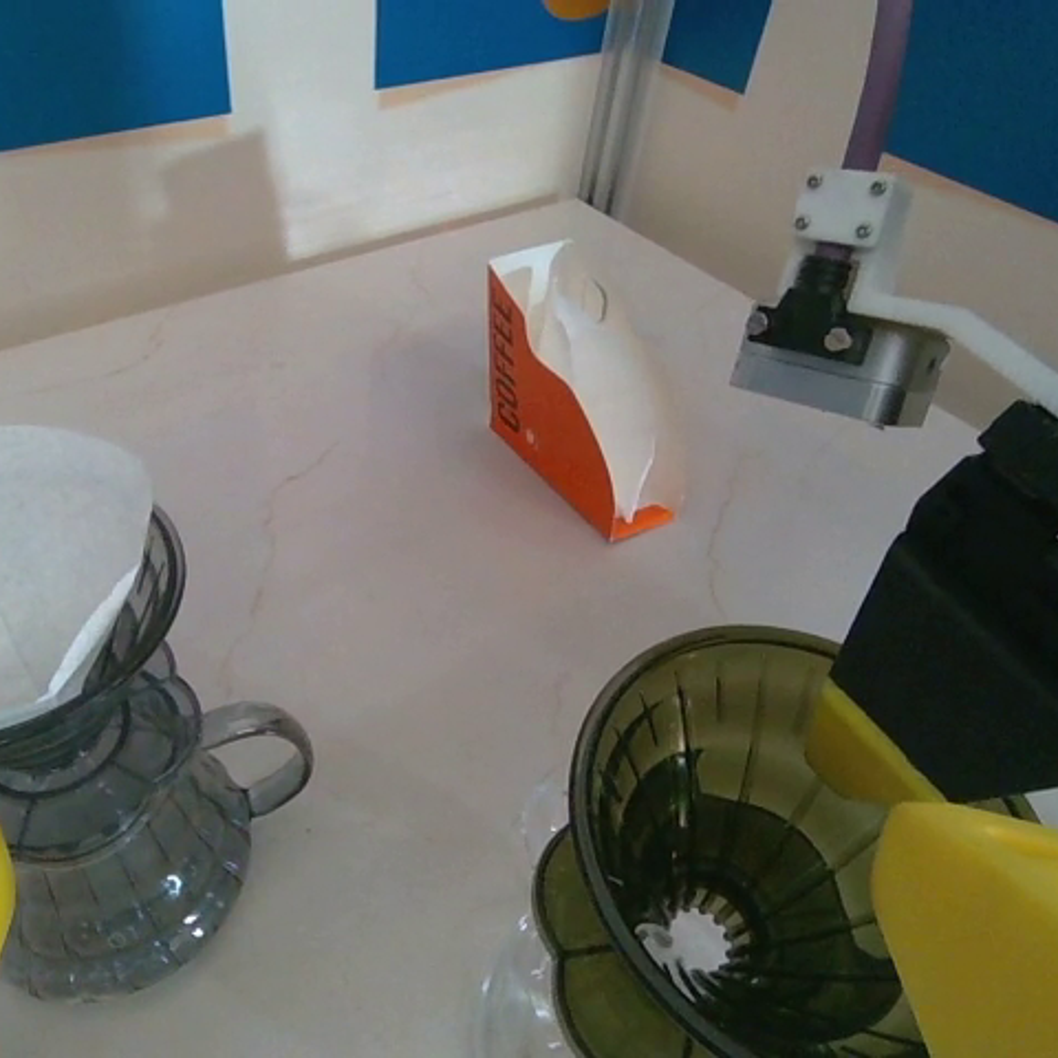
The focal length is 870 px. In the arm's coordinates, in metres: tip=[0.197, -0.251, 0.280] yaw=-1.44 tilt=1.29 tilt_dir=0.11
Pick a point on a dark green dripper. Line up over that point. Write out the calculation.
Dark green dripper: pixel (739, 821)
Where the gripper would land: below the image
Gap right in the image ≈ 0.095 m
Gap up in the image ≈ 0.078 m
Image right, in the arm's axes = (cos(yaw), sin(yaw)) = (cos(-1.44), sin(-1.44)) = (0.130, -0.991)
Image up, in the arm's axes = (-sin(yaw), cos(yaw)) = (0.991, 0.130)
Move = gap right × image right + gap up × image up = 0.095 × (0.130, -0.991) + 0.078 × (0.991, 0.130) = (0.090, -0.084) m
New position = tip + move = (0.197, -0.251) + (0.090, -0.084) = (0.287, -0.335) m
Length of the move = √(0.090² + (-0.084)²) = 0.123 m
Lined up to begin with (within 0.02 m)? 0.123 ≥ 0.02, so no
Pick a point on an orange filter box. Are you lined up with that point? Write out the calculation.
Orange filter box: pixel (569, 408)
Where the gripper would land: below the image
Gap right in the image ≈ 0.090 m
Gap up in the image ≈ 0.358 m
Image right, in the arm's axes = (cos(yaw), sin(yaw)) = (cos(-1.44), sin(-1.44)) = (0.130, -0.991)
Image up, in the arm's axes = (-sin(yaw), cos(yaw)) = (0.991, 0.130)
Move = gap right × image right + gap up × image up = 0.090 × (0.130, -0.991) + 0.358 × (0.991, 0.130) = (0.366, -0.043) m
New position = tip + move = (0.197, -0.251) + (0.366, -0.043) = (0.563, -0.294) m
Length of the move = √(0.366² + (-0.043)²) = 0.369 m
Lined up (within 0.02 m)? 0.369 ≥ 0.02, so no
